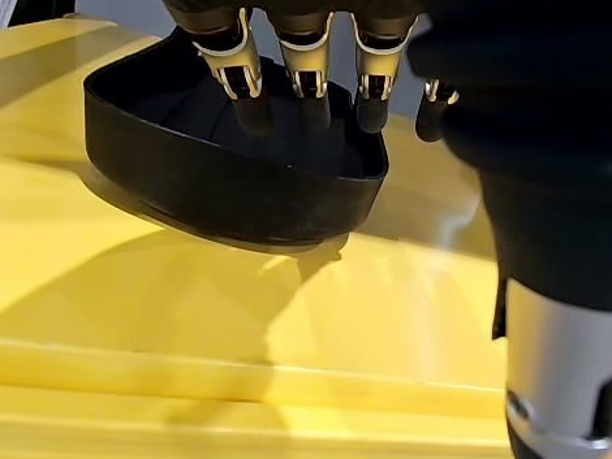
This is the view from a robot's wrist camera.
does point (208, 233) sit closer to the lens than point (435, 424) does No
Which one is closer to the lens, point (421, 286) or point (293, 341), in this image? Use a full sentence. Comparing point (421, 286) and point (293, 341), the smaller distance from the camera belongs to point (293, 341).
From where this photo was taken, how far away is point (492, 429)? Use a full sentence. Point (492, 429) is at a depth of 5.5 inches.
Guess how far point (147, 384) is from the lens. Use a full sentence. The camera sees point (147, 384) at a depth of 4.7 inches.
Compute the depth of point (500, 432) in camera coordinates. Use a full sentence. From where the picture was taken, point (500, 432) is about 5.5 inches away.
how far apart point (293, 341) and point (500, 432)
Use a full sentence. As the crow flies, point (293, 341) to point (500, 432) is 3.2 inches.
